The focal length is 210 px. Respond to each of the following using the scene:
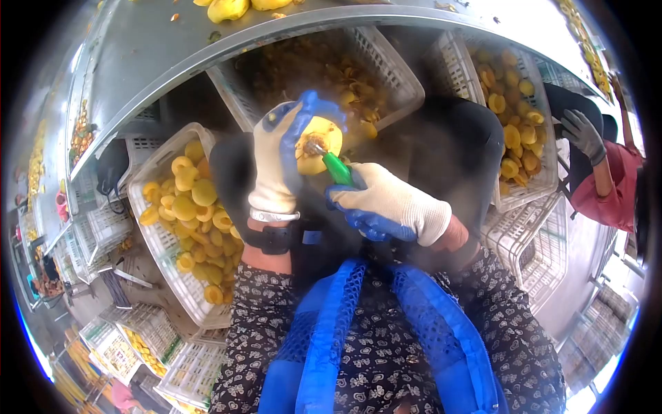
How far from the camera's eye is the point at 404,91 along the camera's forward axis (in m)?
0.40

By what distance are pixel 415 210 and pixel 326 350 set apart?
15.1 centimetres

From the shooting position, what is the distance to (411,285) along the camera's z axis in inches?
7.54

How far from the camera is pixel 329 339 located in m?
0.15

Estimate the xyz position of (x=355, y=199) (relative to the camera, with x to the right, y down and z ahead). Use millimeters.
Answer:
(27, -15, 212)

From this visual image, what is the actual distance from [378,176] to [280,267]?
0.17 m

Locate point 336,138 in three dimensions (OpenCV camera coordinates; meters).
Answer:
(0.009, -0.090, 0.242)

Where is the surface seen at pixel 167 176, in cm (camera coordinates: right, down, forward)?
(-52.5, -12.5, 53.4)

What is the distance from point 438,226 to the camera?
19.3 cm

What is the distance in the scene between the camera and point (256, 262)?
0.25 m

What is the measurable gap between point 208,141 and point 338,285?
1.326 ft

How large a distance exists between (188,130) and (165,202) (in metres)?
0.20

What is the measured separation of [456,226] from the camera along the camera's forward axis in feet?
0.65

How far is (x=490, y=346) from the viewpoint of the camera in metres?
0.14

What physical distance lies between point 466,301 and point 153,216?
740mm

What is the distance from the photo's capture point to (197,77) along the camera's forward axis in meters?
0.60

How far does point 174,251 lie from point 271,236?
535 millimetres

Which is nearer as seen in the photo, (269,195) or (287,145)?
(287,145)

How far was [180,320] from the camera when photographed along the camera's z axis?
877mm
